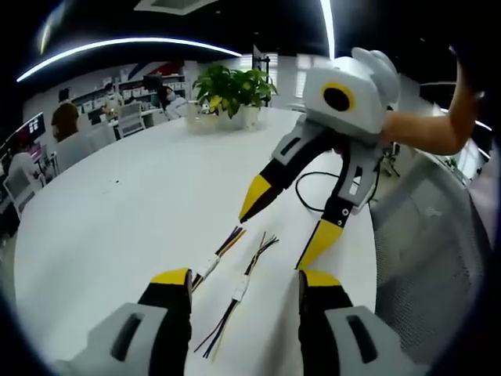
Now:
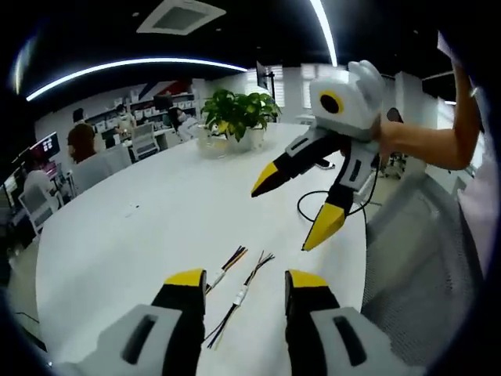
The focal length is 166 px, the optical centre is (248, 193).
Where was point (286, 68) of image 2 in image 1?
[282, 56]
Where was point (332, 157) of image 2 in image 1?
hidden
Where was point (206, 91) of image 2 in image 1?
[197, 73]
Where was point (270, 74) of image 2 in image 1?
[266, 59]
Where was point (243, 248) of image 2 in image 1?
[240, 229]
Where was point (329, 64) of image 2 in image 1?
[326, 57]
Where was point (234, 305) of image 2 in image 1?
[234, 301]
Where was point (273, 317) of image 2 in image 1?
[283, 314]
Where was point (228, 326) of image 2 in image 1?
[228, 327]
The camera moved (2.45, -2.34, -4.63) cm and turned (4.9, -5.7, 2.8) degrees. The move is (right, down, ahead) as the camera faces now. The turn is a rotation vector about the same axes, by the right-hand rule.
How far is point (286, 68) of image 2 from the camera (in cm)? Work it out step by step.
In image 1: (282, 56)
Lens distortion: too large to triangulate
Estimated depth ~ 412.6 cm
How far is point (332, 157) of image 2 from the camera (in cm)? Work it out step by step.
In image 1: hidden, so can't triangulate
Estimated depth ~ 69.1 cm
